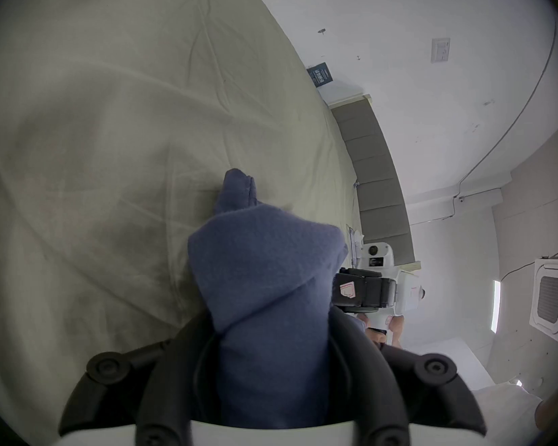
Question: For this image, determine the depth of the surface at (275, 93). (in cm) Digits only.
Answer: 25.9

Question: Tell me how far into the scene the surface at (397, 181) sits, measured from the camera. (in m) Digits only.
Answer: 0.950

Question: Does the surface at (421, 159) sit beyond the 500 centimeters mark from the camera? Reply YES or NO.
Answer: NO.

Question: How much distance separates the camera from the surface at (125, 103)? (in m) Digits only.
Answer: 0.064

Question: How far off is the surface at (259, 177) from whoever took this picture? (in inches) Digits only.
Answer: 7.1

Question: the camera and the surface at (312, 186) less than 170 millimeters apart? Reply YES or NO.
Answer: NO.

